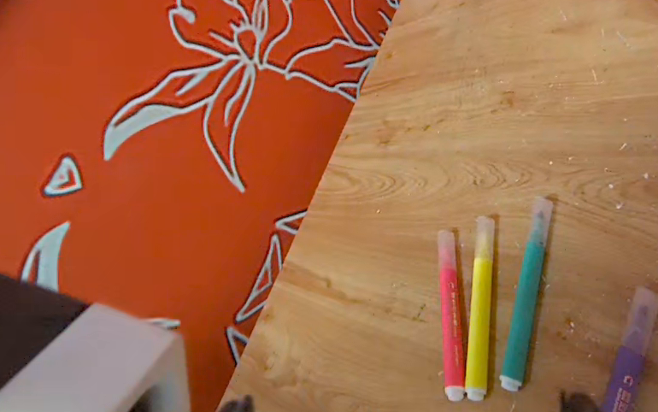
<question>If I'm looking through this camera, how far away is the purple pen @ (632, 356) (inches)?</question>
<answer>13.4 in</answer>
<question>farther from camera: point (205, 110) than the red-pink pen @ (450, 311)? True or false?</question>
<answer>true</answer>
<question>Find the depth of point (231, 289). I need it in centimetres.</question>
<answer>77.4 cm</answer>
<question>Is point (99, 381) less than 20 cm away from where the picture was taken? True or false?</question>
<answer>true</answer>
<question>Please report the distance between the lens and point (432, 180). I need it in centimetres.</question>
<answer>58.4 cm</answer>
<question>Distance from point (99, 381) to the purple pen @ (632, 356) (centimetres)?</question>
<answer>32.3 cm</answer>
